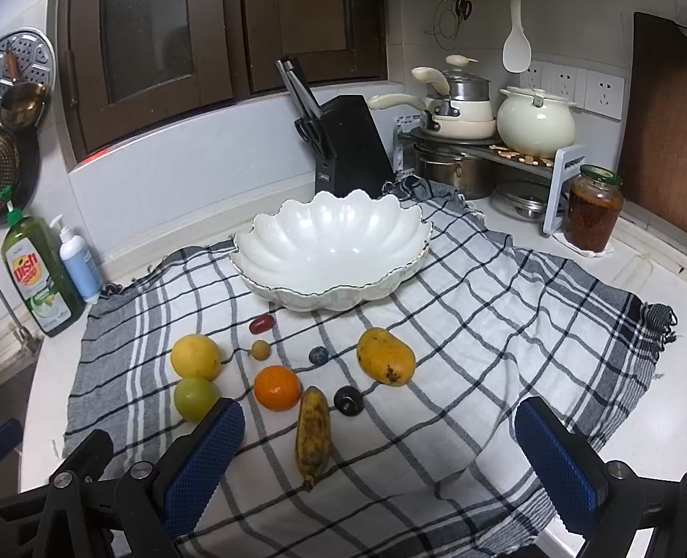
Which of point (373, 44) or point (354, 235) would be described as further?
point (373, 44)

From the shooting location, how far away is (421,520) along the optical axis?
208 millimetres

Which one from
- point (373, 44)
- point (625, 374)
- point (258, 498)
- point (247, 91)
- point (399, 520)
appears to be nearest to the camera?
point (399, 520)

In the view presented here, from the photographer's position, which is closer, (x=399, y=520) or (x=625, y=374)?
(x=399, y=520)

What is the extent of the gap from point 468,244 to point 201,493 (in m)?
0.51

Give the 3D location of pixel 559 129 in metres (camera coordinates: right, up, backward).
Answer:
(0.379, 0.284, -0.456)

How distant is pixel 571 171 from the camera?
46.5cm

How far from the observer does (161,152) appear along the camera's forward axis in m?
0.54

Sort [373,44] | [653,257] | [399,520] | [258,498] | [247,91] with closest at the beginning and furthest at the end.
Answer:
1. [399,520]
2. [258,498]
3. [653,257]
4. [247,91]
5. [373,44]

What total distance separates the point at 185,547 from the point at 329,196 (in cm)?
54.6

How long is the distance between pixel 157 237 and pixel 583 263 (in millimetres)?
812

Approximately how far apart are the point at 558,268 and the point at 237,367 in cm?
47.0

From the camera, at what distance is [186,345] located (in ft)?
1.06

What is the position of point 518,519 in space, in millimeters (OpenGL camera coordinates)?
(137, -194, -184)

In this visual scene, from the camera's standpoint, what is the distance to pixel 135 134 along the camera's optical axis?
1.727ft

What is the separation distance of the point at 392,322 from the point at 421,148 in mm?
460

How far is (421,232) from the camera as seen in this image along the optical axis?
457 millimetres

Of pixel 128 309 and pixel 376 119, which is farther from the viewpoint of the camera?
pixel 376 119

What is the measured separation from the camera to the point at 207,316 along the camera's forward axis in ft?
1.45

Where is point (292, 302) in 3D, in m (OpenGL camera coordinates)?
(-0.059, -0.026, -0.370)

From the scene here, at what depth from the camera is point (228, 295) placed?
0.47 meters

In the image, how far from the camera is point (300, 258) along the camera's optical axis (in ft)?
1.72

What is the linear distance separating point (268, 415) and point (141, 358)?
226mm
